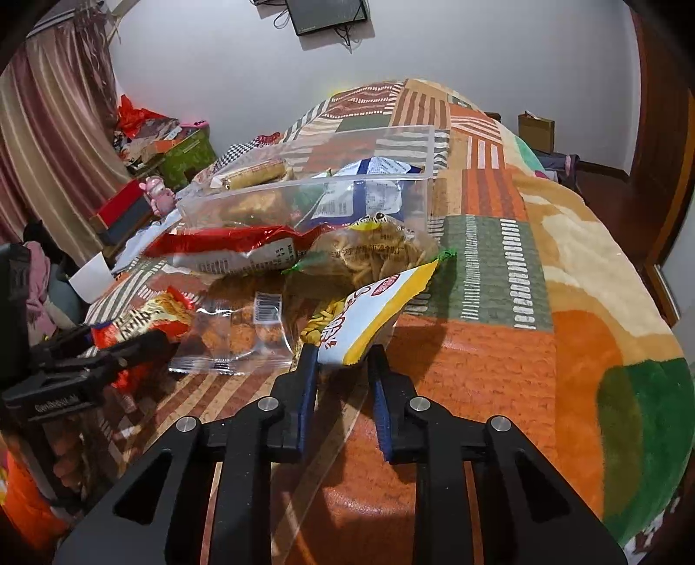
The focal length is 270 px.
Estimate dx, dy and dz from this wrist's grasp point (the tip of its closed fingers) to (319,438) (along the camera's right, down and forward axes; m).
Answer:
(-0.010, 0.032, -0.020)

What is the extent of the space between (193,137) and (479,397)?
1958 millimetres

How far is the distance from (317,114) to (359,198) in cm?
57.0

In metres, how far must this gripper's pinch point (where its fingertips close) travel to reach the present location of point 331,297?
0.051

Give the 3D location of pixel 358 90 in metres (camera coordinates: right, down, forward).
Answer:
(0.050, -0.518, 0.564)

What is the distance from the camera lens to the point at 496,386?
11.3cm

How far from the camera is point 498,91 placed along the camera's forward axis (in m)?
1.028

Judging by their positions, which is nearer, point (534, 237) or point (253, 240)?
point (253, 240)

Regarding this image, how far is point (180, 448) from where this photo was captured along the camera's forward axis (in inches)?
2.09

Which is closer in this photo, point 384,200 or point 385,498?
point 385,498

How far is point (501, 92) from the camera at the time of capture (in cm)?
102.3

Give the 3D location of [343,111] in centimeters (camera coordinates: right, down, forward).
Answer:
(1.0, -40.7, 52.2)

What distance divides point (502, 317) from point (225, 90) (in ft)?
6.338

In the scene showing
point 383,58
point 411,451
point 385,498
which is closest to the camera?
point 411,451

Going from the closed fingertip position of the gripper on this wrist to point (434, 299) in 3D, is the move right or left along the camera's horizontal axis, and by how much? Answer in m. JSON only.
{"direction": "right", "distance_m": 0.060}

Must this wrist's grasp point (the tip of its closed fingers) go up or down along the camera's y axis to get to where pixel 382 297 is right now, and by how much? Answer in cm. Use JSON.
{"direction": "up", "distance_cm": 3.3}

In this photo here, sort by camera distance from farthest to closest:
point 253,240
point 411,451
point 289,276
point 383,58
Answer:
1. point 383,58
2. point 289,276
3. point 253,240
4. point 411,451

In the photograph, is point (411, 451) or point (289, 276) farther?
point (289, 276)

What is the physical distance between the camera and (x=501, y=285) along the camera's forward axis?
6.22 inches

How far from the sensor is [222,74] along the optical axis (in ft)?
3.905

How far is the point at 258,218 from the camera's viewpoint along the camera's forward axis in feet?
0.750

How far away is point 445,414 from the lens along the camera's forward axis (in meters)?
0.070

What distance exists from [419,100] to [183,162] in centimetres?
147.2

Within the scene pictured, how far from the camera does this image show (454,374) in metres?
0.125

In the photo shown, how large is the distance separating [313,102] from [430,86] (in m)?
1.032

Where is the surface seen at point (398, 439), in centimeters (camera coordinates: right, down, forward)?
(1.7, 4.2, 6.6)

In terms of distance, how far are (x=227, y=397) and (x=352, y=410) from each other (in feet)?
0.237
